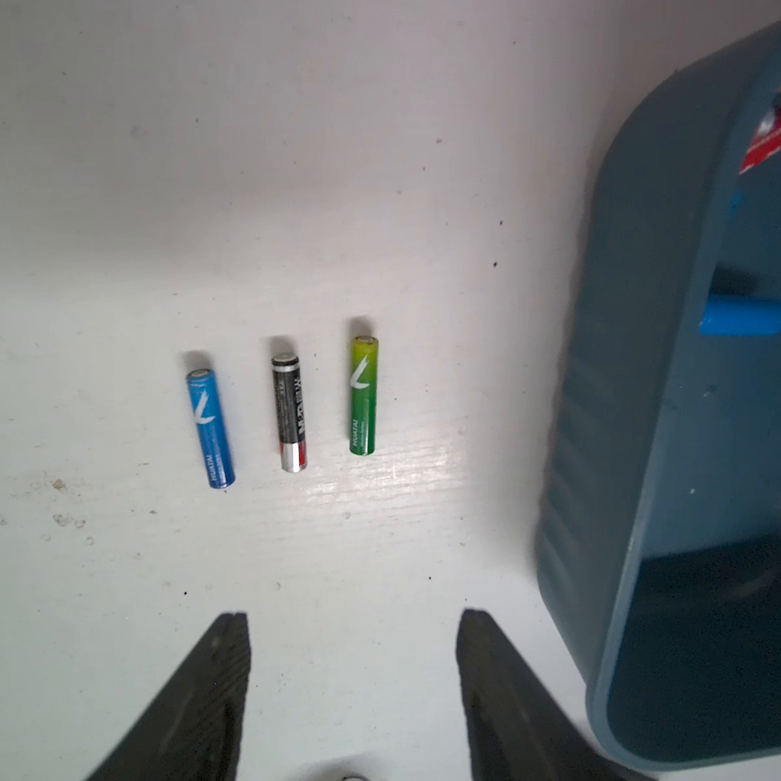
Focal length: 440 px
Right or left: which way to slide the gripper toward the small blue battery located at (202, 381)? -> left
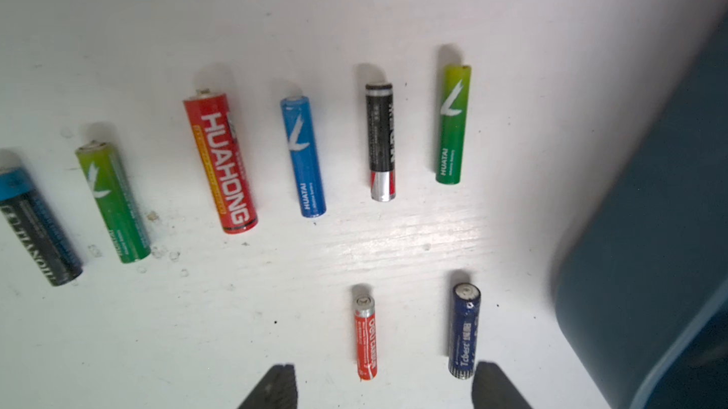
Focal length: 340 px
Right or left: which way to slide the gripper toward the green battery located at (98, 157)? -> left
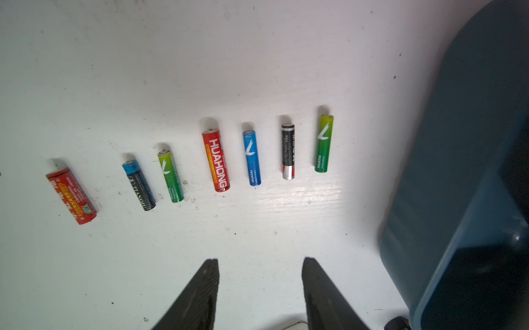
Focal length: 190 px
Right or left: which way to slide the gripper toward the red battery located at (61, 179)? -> left
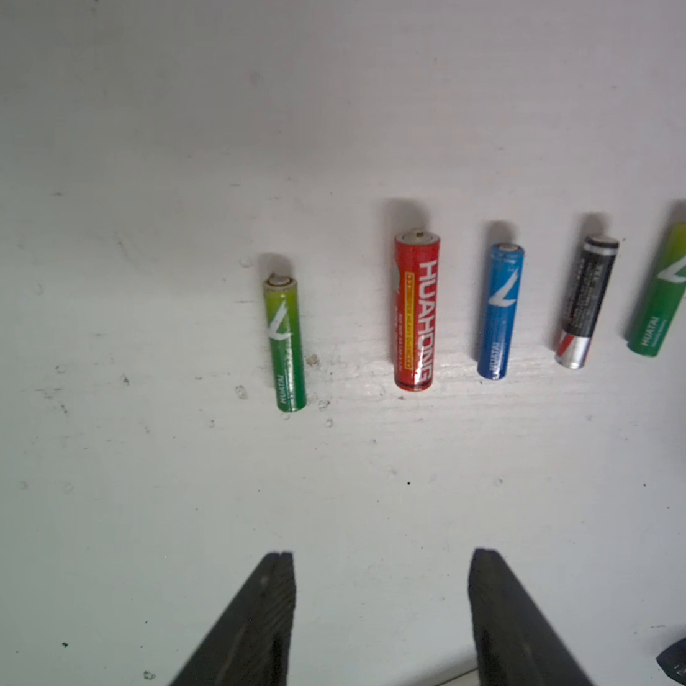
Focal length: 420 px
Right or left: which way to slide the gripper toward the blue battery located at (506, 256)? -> right
